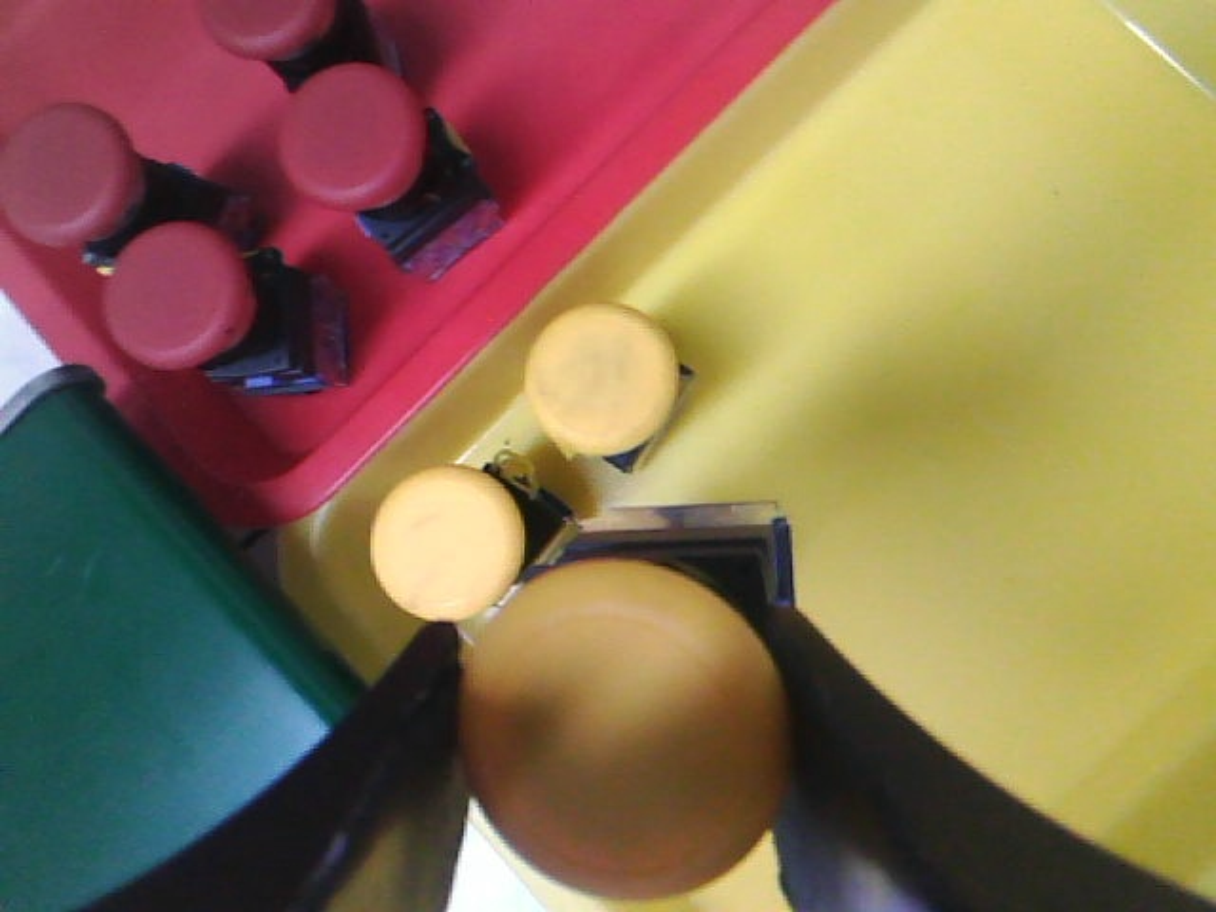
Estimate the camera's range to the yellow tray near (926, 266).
About 28.9 cm from the camera.
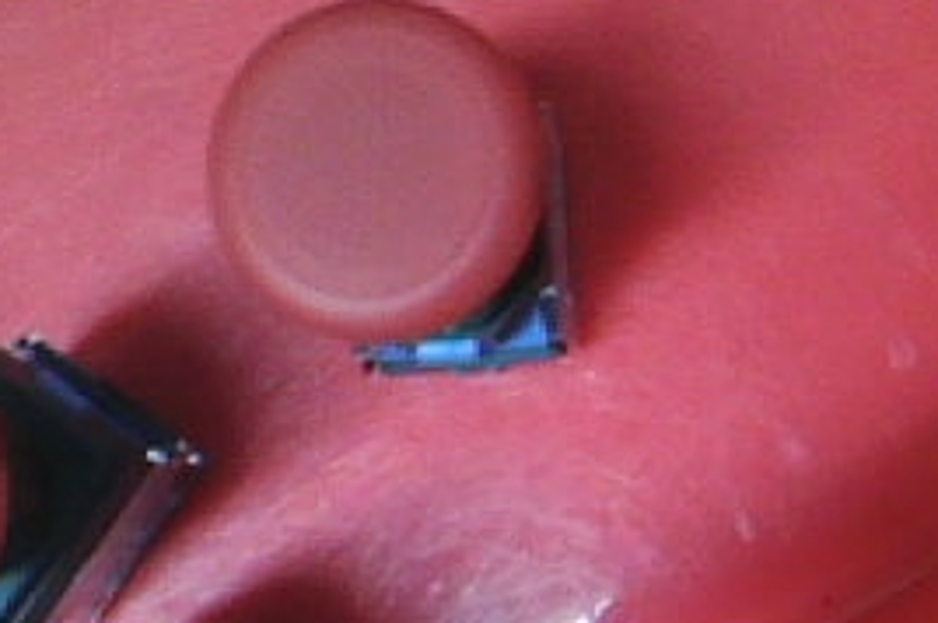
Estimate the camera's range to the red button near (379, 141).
About 19.2 cm from the camera.
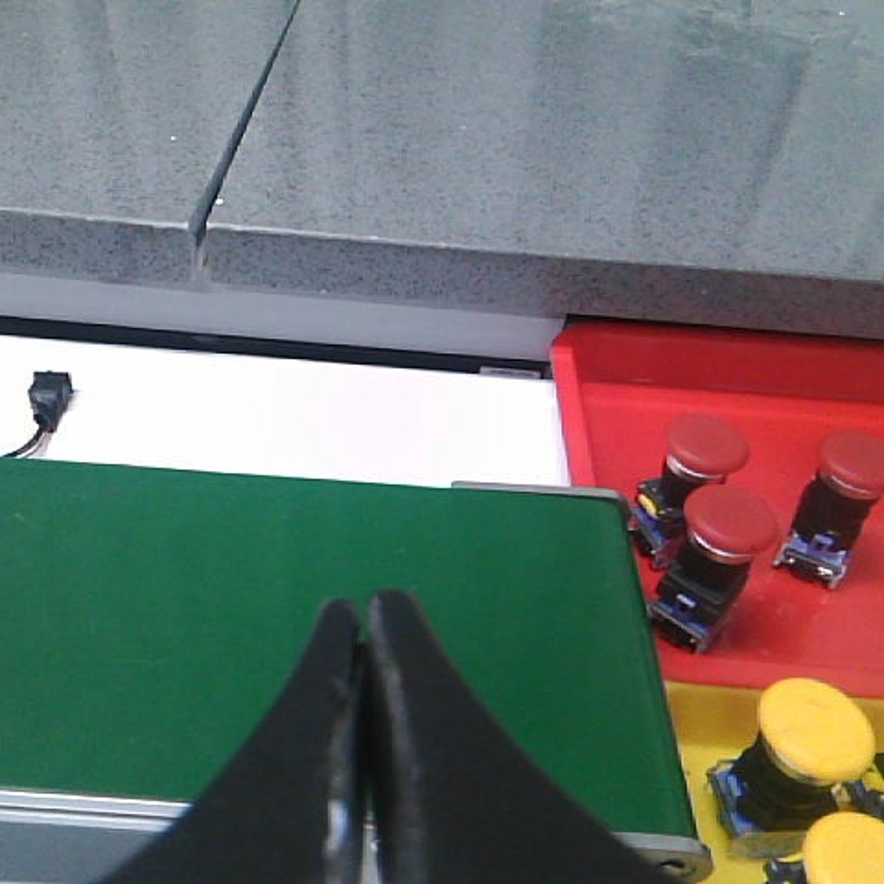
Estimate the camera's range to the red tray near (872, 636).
About 43.4 cm from the camera.
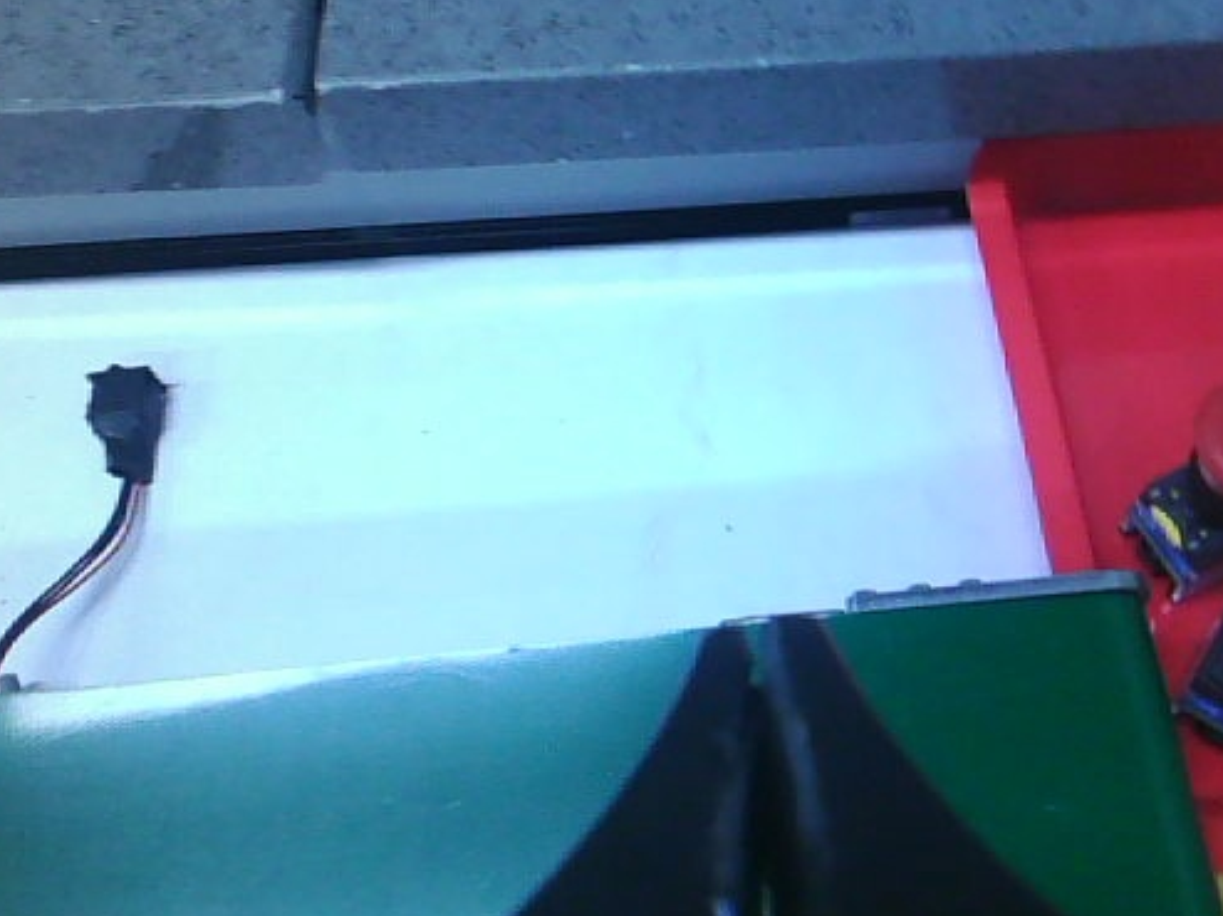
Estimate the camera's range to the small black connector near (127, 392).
About 40.7 cm from the camera.
